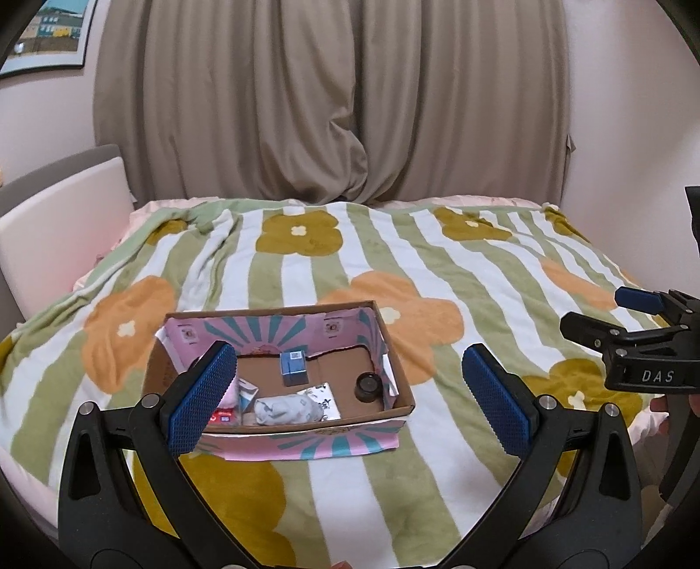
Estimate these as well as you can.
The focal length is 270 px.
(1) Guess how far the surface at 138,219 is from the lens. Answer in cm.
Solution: about 68.0 centimeters
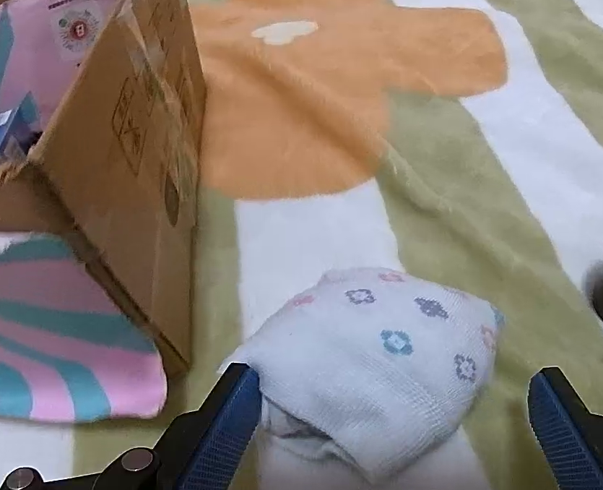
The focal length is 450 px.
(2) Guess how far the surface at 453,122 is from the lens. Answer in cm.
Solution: about 20.2 centimeters
